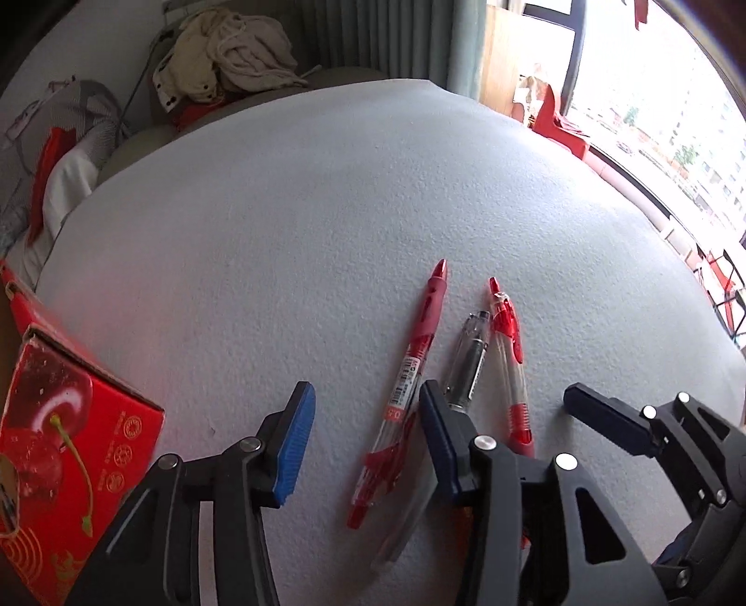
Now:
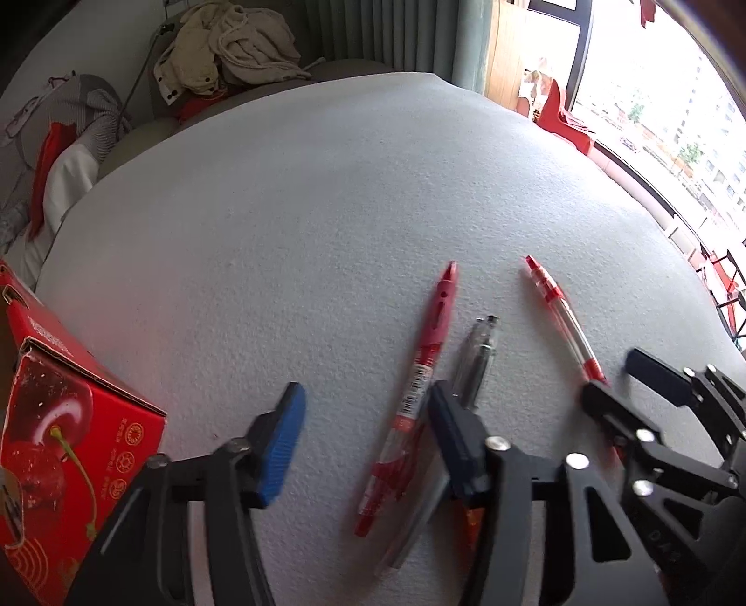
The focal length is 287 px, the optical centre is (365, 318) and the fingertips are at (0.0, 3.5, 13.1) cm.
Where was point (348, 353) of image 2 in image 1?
[342, 348]
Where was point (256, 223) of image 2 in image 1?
[254, 224]
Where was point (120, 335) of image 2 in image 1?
[120, 336]
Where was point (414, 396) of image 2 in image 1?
[403, 387]
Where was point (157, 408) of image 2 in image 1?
[155, 402]
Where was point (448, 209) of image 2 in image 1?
[441, 210]
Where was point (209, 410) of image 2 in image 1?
[206, 404]
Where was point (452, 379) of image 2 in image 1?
[444, 373]
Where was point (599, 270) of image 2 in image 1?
[592, 268]
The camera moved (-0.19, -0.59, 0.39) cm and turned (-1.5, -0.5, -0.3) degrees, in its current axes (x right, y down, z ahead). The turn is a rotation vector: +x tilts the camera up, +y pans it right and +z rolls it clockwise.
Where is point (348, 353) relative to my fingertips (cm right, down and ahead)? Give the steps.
Same point in image 1: (342, 348)
Lens distortion: small
With the camera's turn undone = (342, 348) rotated by (1.5, 0.5, 0.3) degrees = (344, 340)
Disparity in y = 340 - 353 = -13 px
Pixels from centre = 340 - 318 = 22 px
Depth = (focal length * move down - pixels from centre * move ahead) / disparity = (287 * (-0.59) - 22 * 0.39) / (-13) = (-169.33 - 8.58) / (-13) = -177.91 / (-13) = 13.7 cm
Right of the camera = (x - centre x) * depth / focal length = (348 - 365) * 13.7 / 287 = -0.8 cm
Down from the camera = (y - centre y) * depth / focal length = (353 - 318) * 13.7 / 287 = 1.7 cm
Offset = (right, down, depth) - fingertips = (-0.8, 1.7, 13.7) - (0.0, 3.5, 13.1) = (-0.8, -1.8, 0.6) cm
Would closing now pinch that exact spot? maybe
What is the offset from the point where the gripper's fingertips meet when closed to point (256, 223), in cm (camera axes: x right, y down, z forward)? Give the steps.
Same point in image 1: (254, 224)
Lens distortion: small
With the camera's turn undone = (254, 224) rotated by (1.5, 0.5, 0.3) degrees = (256, 215)
Disparity in y = 215 - 223 = -8 px, too small to triangulate
Depth ≈ 18.9 cm
Right of the camera ≈ -7.9 cm
Down from the camera ≈ -6.9 cm
Offset = (right, down, depth) - fingertips = (-7.9, -6.9, 18.9) - (0.0, 3.5, 13.1) = (-7.9, -10.4, 5.8) cm
Would closing now pinch that exact spot? no
